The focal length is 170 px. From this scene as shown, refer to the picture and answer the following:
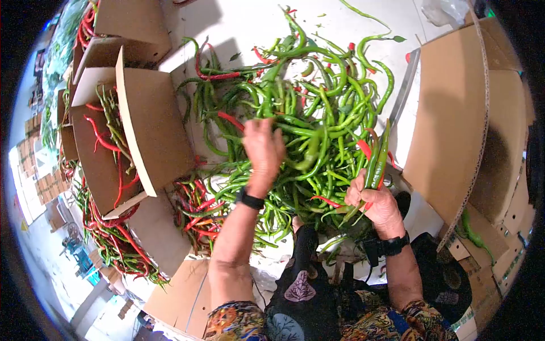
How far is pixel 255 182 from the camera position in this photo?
343 mm

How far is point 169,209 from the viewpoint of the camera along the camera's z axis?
1.987 ft

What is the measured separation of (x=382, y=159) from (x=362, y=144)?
45mm

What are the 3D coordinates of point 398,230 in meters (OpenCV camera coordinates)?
(0.252, 0.133, 0.272)

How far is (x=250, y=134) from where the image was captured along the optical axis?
38.2 cm

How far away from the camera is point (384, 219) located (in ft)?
0.934

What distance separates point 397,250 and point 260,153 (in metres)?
0.359

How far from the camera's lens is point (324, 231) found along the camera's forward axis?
565 mm

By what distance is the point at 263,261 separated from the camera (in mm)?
689

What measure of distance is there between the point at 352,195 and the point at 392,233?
0.429 feet

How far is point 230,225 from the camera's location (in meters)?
0.310

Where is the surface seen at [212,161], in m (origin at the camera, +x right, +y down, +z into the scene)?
(-0.202, -0.012, 0.546)

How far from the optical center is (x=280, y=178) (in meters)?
0.439

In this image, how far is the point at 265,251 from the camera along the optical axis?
66.5 cm

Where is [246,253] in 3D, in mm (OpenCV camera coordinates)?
(-55, 171, 304)

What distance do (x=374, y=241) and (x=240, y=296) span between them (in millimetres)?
284
